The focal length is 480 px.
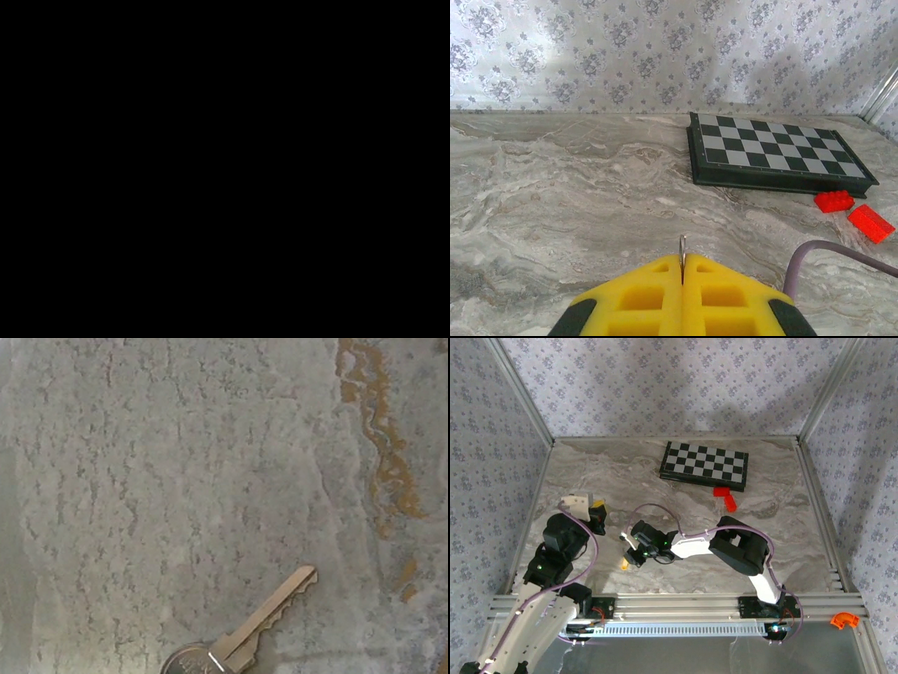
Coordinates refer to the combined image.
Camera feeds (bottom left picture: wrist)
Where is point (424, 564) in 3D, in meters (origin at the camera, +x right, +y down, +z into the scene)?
(0.038, 0.011, 0.093)

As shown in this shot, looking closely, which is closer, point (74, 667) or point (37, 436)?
point (74, 667)

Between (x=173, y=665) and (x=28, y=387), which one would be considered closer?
(x=173, y=665)

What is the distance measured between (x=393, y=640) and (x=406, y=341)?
0.209 ft

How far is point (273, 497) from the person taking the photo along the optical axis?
0.107 metres

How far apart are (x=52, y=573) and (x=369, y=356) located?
9.1 cm

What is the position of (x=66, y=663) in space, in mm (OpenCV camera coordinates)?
(-37, 37, 109)

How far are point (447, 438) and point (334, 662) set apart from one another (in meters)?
0.050

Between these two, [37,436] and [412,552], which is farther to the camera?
[37,436]

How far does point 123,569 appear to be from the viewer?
4.43 inches

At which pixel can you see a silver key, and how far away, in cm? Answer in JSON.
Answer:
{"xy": [269, 609], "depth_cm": 9.9}

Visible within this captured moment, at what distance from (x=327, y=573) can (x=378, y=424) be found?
3.3cm

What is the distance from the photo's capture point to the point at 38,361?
144 mm

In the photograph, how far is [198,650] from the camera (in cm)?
10.1

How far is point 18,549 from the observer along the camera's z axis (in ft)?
0.408

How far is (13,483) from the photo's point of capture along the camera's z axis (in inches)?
5.22

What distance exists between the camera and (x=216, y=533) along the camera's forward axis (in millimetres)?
108

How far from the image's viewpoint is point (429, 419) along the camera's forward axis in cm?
10.2
